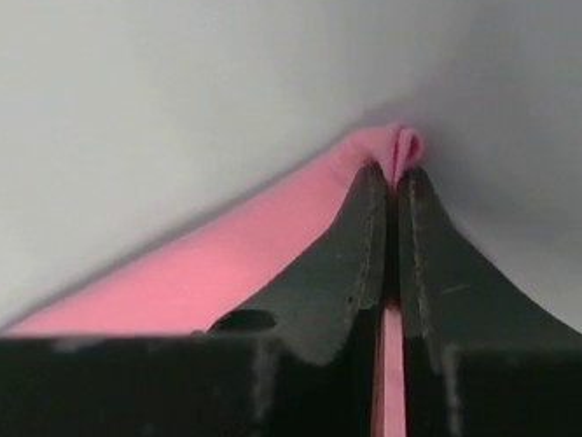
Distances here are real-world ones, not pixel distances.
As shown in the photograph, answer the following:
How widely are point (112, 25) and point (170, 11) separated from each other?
1.8cm

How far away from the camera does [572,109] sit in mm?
149

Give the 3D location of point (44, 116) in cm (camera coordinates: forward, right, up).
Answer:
(20.0, -7.1, 3.0)

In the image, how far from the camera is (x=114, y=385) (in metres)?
0.036

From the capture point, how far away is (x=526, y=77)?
0.495ft

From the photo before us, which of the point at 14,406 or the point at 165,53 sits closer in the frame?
the point at 14,406

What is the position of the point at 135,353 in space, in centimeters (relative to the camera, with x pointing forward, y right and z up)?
(3.7, -0.8, -0.7)

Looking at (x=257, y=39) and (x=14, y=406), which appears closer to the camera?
(x=14, y=406)

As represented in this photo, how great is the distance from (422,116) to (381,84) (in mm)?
13

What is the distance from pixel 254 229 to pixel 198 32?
54 mm

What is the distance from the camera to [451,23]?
0.496ft

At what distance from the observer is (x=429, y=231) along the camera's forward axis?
0.107 m

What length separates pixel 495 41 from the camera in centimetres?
15.0

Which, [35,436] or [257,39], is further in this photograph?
[257,39]

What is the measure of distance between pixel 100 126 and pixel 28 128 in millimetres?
25

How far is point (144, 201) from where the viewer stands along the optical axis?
19.8 cm

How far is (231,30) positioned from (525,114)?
0.077 metres

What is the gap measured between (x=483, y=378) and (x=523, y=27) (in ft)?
0.436

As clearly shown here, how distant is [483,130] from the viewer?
0.161 meters

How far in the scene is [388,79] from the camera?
16.0 centimetres

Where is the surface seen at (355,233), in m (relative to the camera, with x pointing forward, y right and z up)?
(0.114, 0.011, -0.002)
